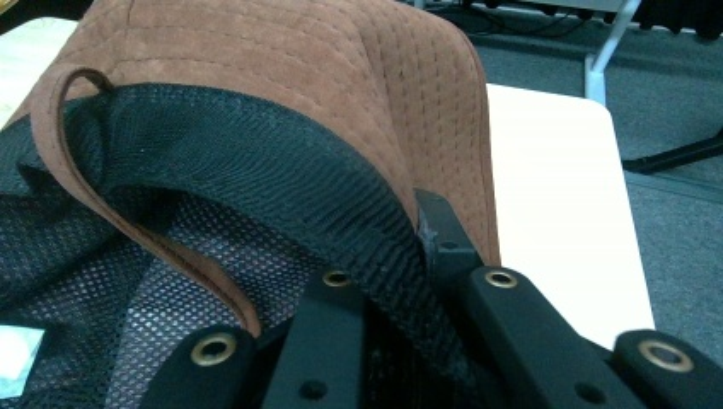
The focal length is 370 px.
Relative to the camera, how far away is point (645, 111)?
1.370 m

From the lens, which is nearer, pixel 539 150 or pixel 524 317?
pixel 524 317

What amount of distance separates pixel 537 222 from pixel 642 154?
3.965 feet

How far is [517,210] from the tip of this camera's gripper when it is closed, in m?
0.242

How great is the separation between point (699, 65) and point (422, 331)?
218.4 cm

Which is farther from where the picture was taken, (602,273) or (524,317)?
(602,273)

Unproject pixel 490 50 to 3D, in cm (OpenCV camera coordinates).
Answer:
(58.3, -69.5, 166.4)

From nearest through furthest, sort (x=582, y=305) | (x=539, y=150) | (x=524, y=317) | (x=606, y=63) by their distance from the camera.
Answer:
(x=524, y=317)
(x=582, y=305)
(x=539, y=150)
(x=606, y=63)

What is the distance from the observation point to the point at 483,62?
1.595 meters

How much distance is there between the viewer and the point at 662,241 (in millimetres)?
1006

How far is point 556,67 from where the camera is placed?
157.0 cm

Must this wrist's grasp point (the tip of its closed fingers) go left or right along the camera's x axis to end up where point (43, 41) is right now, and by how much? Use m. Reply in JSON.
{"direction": "left", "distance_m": 0.450}

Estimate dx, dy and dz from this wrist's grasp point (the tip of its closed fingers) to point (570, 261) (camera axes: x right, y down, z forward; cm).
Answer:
(15.4, 3.8, 17.4)

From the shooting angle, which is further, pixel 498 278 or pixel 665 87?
pixel 665 87

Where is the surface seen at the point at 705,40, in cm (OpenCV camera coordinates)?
(160.3, -76.5, 172.1)

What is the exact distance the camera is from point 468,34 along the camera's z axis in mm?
1741

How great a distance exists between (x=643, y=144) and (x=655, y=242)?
1.396 ft

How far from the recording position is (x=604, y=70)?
1550 millimetres

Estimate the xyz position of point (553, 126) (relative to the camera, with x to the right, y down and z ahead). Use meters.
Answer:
(0.203, -0.082, 0.389)

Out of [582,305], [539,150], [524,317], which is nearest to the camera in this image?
[524,317]

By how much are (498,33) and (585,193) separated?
170.6 cm

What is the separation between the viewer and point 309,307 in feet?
0.219

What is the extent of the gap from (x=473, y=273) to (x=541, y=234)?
26.1 cm

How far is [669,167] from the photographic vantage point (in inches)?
43.80

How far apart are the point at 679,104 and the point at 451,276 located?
5.973 feet

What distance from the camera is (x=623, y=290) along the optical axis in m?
0.270

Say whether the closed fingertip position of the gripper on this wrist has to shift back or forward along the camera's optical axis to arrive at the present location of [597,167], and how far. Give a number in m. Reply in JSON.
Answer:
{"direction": "forward", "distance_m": 0.239}
